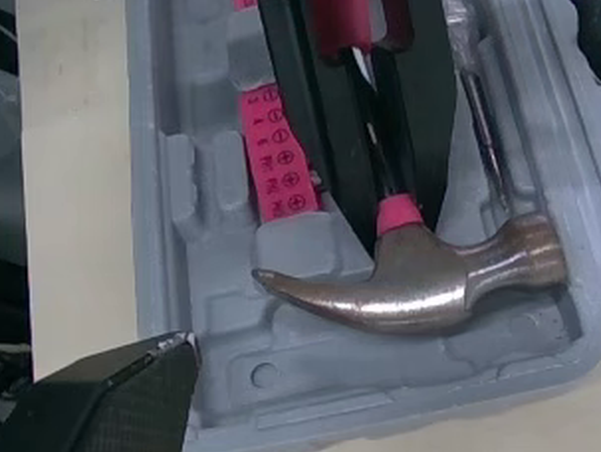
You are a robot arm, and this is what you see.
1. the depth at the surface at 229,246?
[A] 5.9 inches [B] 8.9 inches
B
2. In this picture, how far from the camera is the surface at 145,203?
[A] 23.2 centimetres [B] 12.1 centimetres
A
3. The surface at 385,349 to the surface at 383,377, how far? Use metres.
0.007 metres.
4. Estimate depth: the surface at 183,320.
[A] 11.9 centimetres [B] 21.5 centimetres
B
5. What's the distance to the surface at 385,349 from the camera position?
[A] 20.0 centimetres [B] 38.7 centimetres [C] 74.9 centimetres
A
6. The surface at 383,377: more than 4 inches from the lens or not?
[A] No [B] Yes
B
